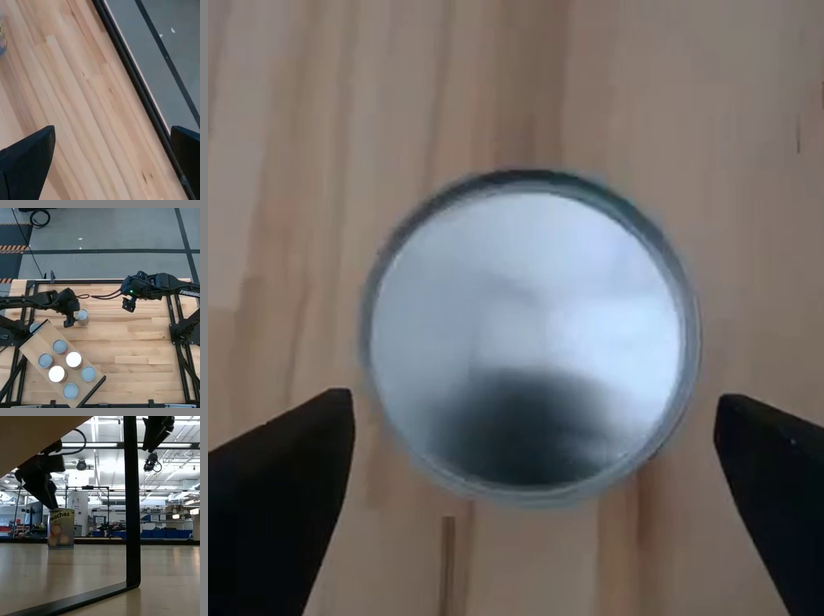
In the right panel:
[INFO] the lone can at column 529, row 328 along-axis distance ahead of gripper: 1.4 cm
